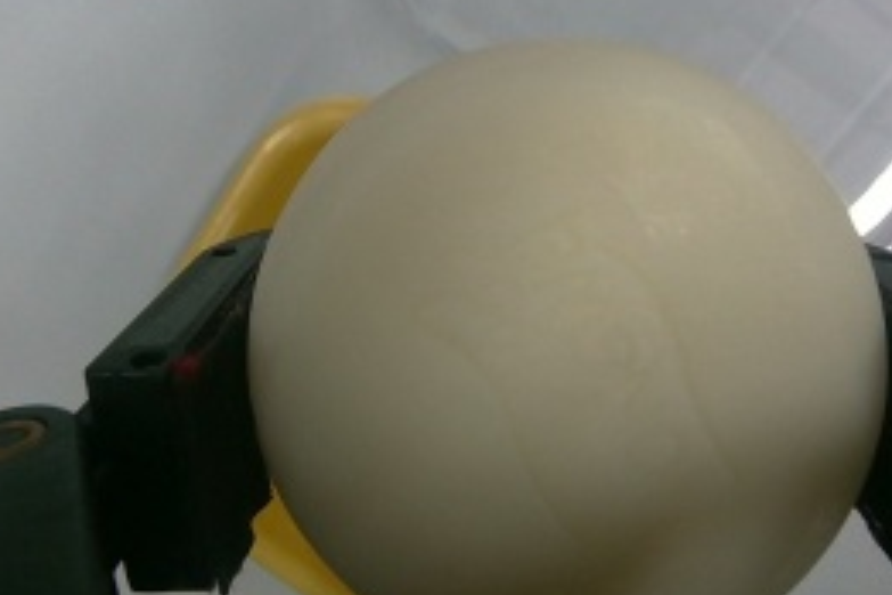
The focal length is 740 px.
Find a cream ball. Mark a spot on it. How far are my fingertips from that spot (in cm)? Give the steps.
Where the fingertips would meet: at (538, 306), depth ≈ 11.4 cm
Cream ball: at (569, 350), depth ≈ 6.8 cm
Forward = object depth - fingertip depth = 6.8 - 11.4 = -4.6 cm
Right of the fingertips ≈ -0.1 cm
Down from the fingertips ≈ 0.1 cm
Straight-line distance = √(forward² + right² + down²) = √((-4.6)² + (-0.1)² + 0.1²) = 4.6 cm
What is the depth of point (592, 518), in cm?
7.0
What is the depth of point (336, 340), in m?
0.072
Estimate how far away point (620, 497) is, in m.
0.069
